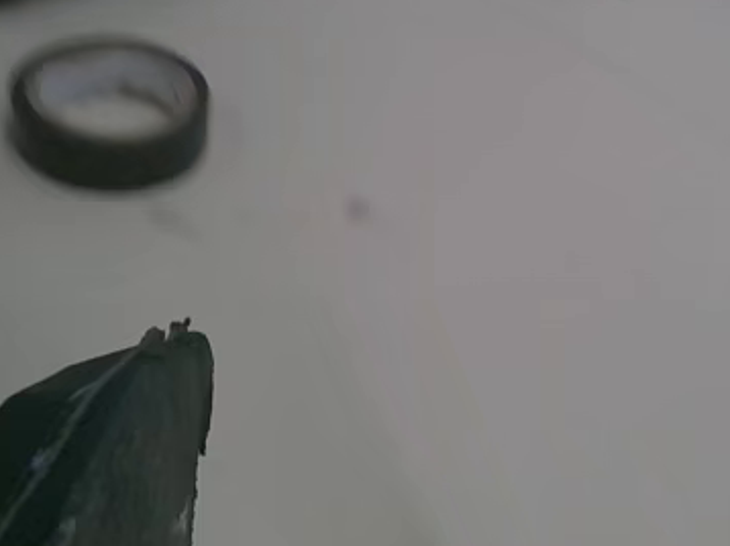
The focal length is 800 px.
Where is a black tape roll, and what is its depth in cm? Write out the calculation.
Pixel: (64, 78)
Edge pixels: (13, 113), (206, 113)
Apparent size = 206 − 13 = 193 px
Real size ≈ 5.1 cm
Depth = focal length × real size / apparent size = 800 × 5.1 / 193 = 21.1 cm
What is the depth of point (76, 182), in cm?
21.4
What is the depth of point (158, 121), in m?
0.238
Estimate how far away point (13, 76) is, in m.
0.219
